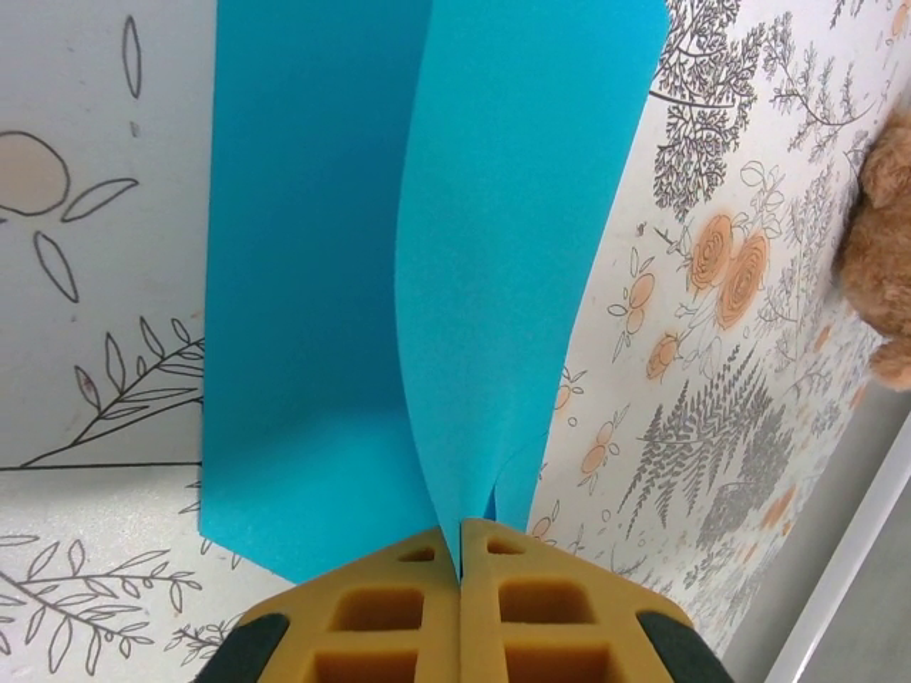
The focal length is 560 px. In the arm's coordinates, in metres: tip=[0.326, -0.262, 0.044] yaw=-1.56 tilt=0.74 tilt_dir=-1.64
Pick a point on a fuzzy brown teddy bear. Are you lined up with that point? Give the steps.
Fuzzy brown teddy bear: pixel (874, 263)
Spot straight below the gripper: (379, 480)
Offset right in the picture ~ 0.284 m
Offset up in the picture ~ -0.027 m (as if seen from straight overhead; perspective puts the point's pixel above the landing spot)
Picture right, in the arm's axes = (cos(yaw), sin(yaw)) = (cos(-1.56), sin(-1.56)) = (0.011, -1.000)
Picture up, in the arm's axes = (-sin(yaw), cos(yaw)) = (1.000, 0.011)
Move = offset right * picture right + offset up * picture up = 0.284 * (0.011, -1.000) + (-0.027) * (1.000, 0.011) = (-0.024, -0.284) m
New position = tip + move = (0.326, -0.262) + (-0.024, -0.284) = (0.302, -0.546) m
Length of the move = sqrt((-0.024)**2 + (-0.284)**2) = 0.285 m
Lined up (within 0.02 m)? 0.285 >= 0.02, so no
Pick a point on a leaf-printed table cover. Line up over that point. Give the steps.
Leaf-printed table cover: pixel (709, 390)
Spot straight below the gripper: (379, 480)
Offset right in the picture ~ 0.176 m
Offset up in the picture ~ -0.064 m (as if seen from straight overhead; perspective puts the point's pixel above the landing spot)
Picture right, in the arm's axes = (cos(yaw), sin(yaw)) = (cos(-1.56), sin(-1.56)) = (0.011, -1.000)
Picture up, in the arm's axes = (-sin(yaw), cos(yaw)) = (1.000, 0.011)
Move = offset right * picture right + offset up * picture up = 0.176 * (0.011, -1.000) + (-0.064) * (1.000, 0.011) = (-0.062, -0.177) m
New position = tip + move = (0.326, -0.262) + (-0.062, -0.177) = (0.264, -0.439) m
Length of the move = sqrt((-0.062)**2 + (-0.177)**2) = 0.188 m
Lined up to begin with (within 0.02 m)? 0.188 >= 0.02, so no
